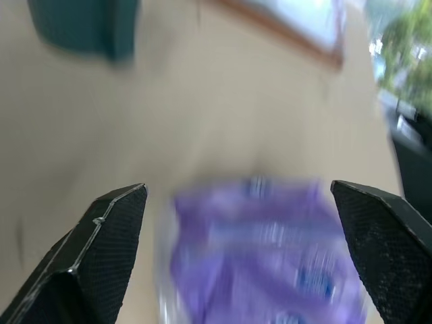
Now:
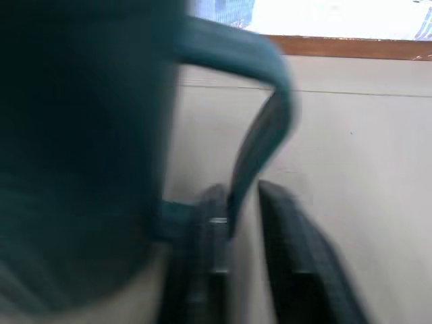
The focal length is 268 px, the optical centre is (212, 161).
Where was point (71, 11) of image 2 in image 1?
out of view
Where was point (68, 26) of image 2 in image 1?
out of view
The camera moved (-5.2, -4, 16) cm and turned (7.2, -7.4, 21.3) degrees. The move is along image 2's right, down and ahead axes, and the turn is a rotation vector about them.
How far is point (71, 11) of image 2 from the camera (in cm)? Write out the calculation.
In image 1: out of view, so can't triangulate
Estimated depth ≈ 6.0 cm
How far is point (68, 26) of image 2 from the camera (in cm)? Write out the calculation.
In image 1: out of view, so can't triangulate
Estimated depth ≈ 6.0 cm
